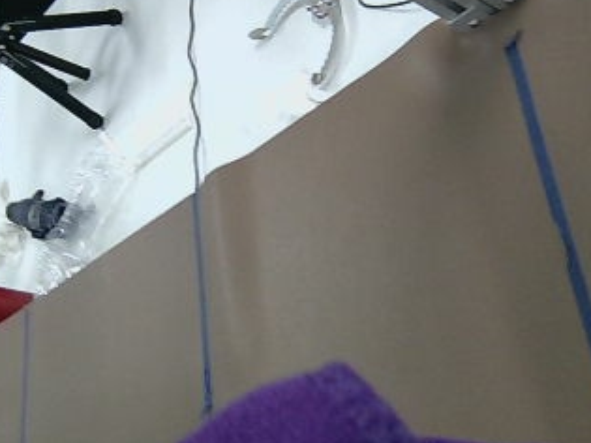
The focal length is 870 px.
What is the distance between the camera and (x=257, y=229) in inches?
33.61

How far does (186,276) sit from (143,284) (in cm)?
8.6

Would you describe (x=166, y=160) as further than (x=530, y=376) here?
Yes

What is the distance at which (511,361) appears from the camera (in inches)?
24.16

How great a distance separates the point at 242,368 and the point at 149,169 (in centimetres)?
49.7

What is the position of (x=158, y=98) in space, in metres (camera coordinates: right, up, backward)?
(-0.203, 0.182, -1.270)

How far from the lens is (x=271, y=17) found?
1.09 meters

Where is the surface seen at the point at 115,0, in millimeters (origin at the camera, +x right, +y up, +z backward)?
(-307, 377, -1455)

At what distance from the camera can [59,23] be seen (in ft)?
4.53

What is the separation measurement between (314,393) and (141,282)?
863mm

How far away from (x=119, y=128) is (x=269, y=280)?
0.61 metres

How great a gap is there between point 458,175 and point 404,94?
0.10 m

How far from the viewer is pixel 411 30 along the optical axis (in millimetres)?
912

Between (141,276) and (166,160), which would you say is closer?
(141,276)

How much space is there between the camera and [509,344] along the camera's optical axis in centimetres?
61.7

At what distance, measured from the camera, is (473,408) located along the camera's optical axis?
0.63 metres

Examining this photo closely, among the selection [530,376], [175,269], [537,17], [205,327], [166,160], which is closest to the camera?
[530,376]

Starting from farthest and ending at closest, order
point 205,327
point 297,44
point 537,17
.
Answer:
point 297,44, point 205,327, point 537,17

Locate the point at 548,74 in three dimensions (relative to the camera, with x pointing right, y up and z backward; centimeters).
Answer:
(18.1, 10.6, -64.2)

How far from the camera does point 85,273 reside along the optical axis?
1.10 m

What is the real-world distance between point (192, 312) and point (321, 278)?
193 mm

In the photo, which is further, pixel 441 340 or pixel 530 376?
pixel 441 340

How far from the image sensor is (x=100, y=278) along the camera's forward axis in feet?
3.50
